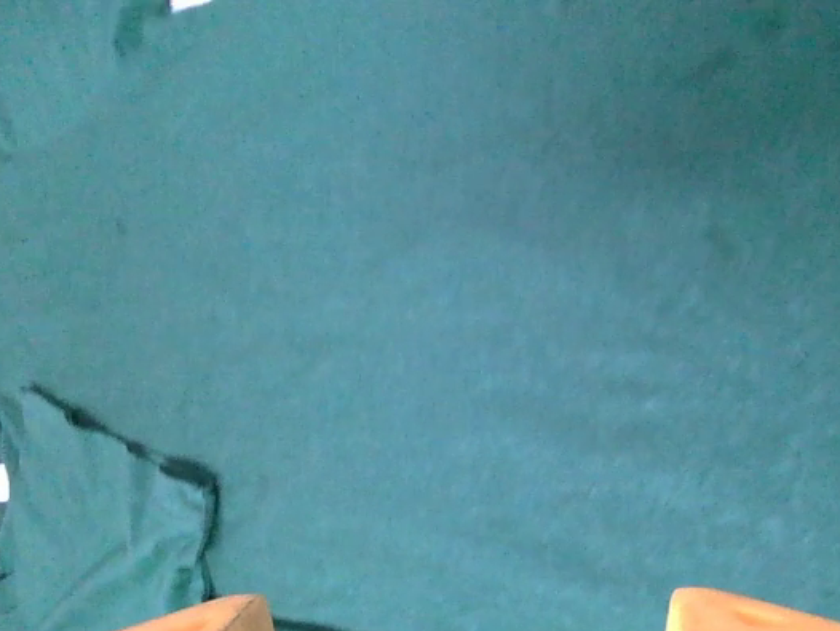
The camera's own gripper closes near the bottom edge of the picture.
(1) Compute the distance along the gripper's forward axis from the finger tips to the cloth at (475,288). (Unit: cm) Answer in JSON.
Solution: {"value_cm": 16.6}
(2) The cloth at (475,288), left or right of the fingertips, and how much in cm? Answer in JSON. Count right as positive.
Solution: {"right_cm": 0.5}
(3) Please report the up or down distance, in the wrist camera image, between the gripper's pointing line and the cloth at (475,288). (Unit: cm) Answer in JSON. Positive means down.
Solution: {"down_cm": -0.2}
